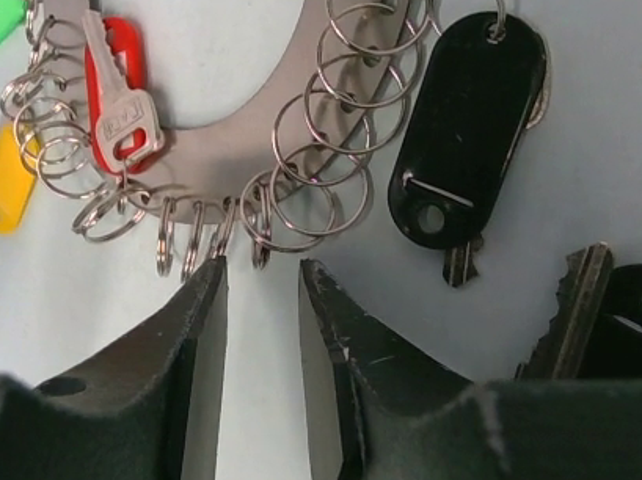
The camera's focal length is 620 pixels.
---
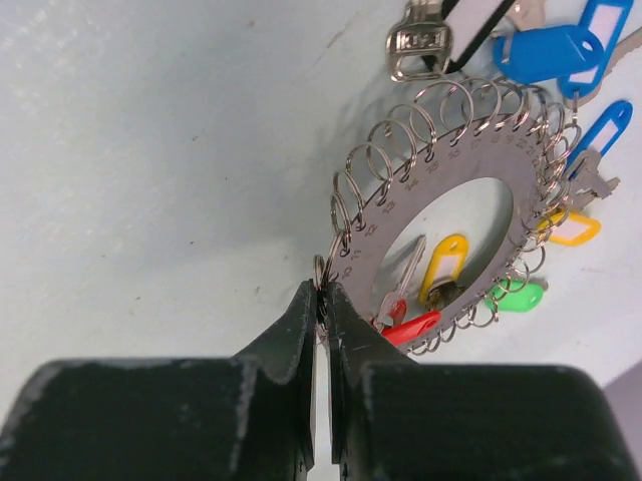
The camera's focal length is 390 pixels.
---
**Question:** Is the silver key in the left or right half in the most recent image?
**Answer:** right

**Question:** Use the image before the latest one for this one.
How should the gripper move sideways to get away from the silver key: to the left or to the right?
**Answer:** right

